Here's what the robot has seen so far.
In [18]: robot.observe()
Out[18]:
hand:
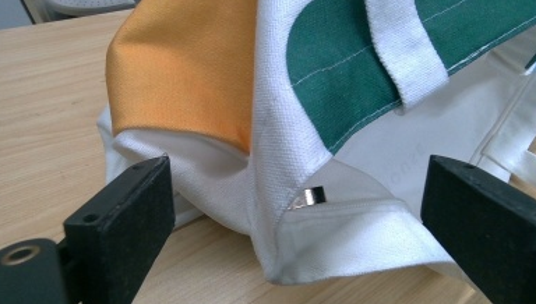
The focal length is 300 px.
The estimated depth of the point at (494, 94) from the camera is 26.0 cm.
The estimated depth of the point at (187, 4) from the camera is 15.2 cm.
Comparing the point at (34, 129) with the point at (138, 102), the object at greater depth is the point at (34, 129).
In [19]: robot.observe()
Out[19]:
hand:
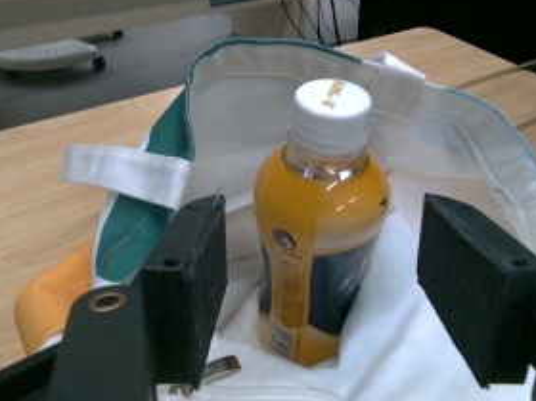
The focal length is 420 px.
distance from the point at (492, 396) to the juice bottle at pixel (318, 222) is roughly 15.6 cm
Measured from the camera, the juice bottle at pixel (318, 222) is 16.3 cm away.
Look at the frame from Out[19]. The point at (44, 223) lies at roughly 33.1 cm from the camera.
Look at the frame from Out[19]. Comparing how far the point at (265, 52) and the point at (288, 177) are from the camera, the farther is the point at (265, 52).
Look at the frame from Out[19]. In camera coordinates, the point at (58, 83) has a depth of 173.6 cm.
